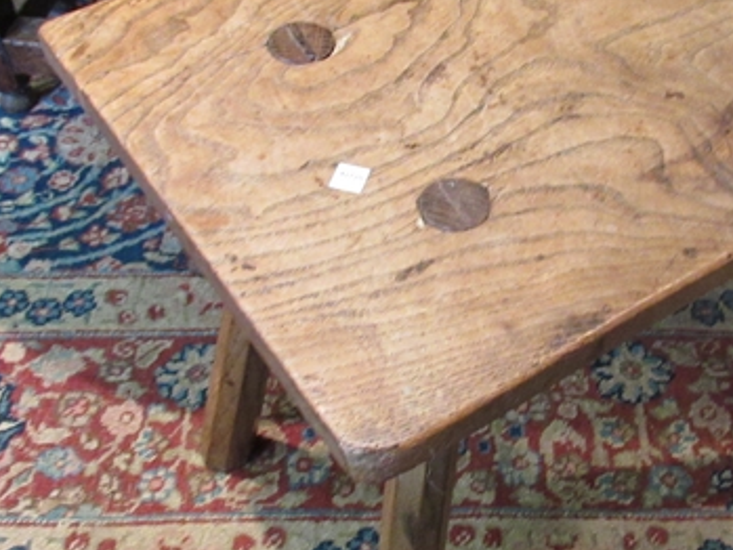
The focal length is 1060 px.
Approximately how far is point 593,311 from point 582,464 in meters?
0.53

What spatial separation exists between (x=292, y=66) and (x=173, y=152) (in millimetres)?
114

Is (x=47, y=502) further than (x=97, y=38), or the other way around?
(x=47, y=502)

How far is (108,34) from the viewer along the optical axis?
791mm

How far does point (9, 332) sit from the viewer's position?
49.7 inches

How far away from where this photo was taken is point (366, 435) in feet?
1.84

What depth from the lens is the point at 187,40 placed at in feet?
2.57

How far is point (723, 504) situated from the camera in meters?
1.06

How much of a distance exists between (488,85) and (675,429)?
546 mm

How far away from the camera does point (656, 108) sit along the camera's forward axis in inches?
28.2

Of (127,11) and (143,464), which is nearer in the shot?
(127,11)

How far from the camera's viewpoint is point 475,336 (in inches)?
23.7

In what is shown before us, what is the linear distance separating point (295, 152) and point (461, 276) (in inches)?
6.0

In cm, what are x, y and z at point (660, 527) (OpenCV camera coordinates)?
(30, 25, 104)

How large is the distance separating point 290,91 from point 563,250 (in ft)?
0.76

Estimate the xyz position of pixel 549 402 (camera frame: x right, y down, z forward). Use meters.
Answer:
(0.20, 0.14, 1.15)

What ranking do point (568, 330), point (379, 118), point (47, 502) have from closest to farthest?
point (568, 330), point (379, 118), point (47, 502)

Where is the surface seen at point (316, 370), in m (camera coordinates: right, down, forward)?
(-0.03, 0.05, 0.59)

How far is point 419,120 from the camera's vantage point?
72 centimetres

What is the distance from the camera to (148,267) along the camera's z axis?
4.34 feet

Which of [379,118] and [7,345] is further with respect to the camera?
[7,345]

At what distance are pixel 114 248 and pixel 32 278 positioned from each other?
0.10 metres

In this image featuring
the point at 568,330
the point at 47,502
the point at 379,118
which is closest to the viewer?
the point at 568,330
